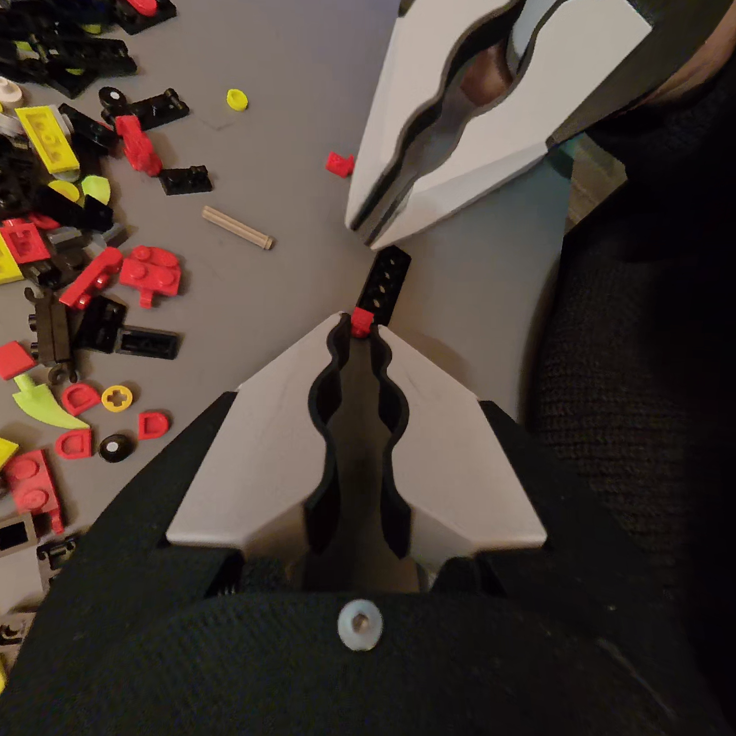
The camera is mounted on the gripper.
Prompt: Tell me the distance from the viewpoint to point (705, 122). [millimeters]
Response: Estimated at 201 mm.

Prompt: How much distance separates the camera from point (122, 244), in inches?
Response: It's roughly 4.9 in from the lens.

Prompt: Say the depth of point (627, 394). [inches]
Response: Close to 6.5 in.

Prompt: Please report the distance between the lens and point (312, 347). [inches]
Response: 4.5 in.

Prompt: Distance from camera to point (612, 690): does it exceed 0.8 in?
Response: yes

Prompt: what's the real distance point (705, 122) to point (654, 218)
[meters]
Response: Looks like 0.049 m.

